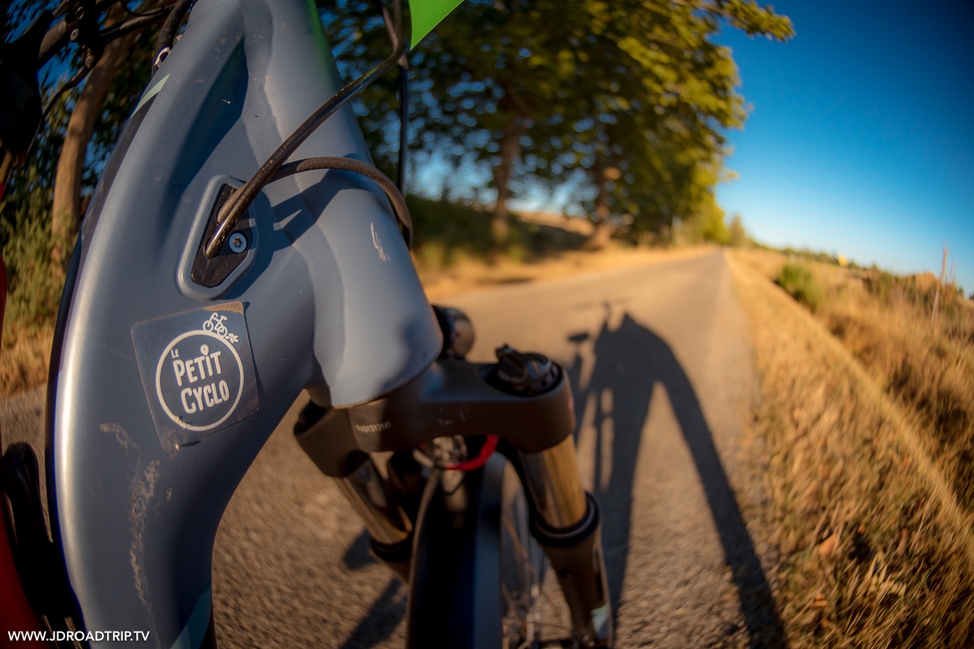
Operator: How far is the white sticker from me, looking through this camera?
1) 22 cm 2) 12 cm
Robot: 1
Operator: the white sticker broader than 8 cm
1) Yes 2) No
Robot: 2
